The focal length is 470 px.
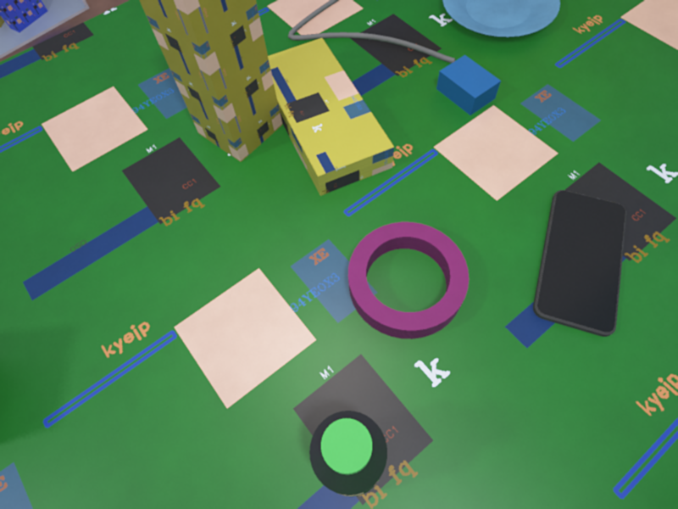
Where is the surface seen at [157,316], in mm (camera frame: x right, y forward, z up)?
(-172, 445, -58)

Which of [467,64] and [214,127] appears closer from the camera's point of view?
[214,127]

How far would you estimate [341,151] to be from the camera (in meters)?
0.483

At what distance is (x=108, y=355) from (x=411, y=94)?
43.1 centimetres

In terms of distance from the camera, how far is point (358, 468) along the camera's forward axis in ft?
0.887

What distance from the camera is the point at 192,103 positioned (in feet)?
1.624

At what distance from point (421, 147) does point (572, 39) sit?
262mm

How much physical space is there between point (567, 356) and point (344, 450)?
23.9 cm

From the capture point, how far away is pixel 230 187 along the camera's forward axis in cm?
51.2

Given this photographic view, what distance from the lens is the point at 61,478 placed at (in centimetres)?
38.3

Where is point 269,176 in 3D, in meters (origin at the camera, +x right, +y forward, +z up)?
(-0.076, 0.516, 0.085)

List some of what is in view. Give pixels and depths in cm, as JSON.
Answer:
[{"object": "bottle", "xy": [348, 453], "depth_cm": 27.4}, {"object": "box", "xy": [327, 118], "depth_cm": 50.5}, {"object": "phone", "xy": [581, 263], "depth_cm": 44.2}]

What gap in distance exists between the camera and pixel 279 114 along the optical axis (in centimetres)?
53.3

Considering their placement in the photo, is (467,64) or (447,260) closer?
(447,260)

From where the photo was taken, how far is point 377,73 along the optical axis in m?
0.583

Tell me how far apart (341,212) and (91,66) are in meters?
0.399

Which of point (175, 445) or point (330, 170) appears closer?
point (175, 445)

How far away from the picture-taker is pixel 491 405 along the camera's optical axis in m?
0.394
